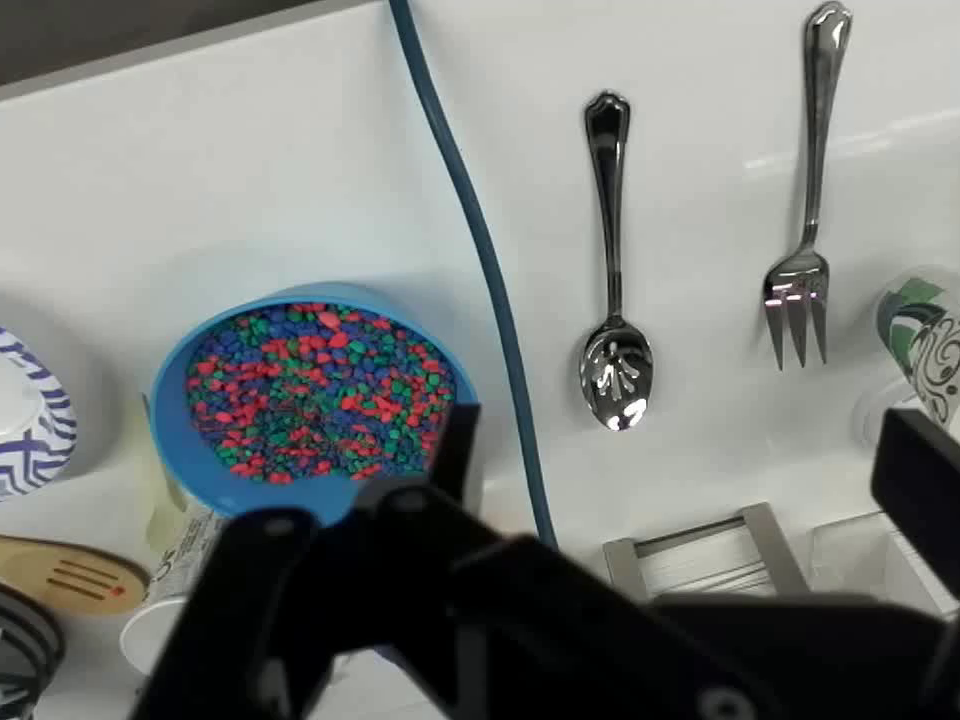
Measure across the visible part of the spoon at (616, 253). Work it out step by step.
Physical span ~ 20.8 cm
Edge pixels: (616, 94), (616, 430)
Apparent span = 430 - 94 = 336 px
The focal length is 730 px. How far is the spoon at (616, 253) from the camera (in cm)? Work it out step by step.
Depth = focal length * physical span / apparent span = 730 * 20.8 / 336 = 45.2 cm
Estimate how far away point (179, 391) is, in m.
0.391
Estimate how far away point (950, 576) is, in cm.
13.2
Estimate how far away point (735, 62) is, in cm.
38.1
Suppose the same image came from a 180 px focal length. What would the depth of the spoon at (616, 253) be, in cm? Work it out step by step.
Depth = focal length * physical span / apparent span = 180 * 20.8 / 336 = 11.1 cm
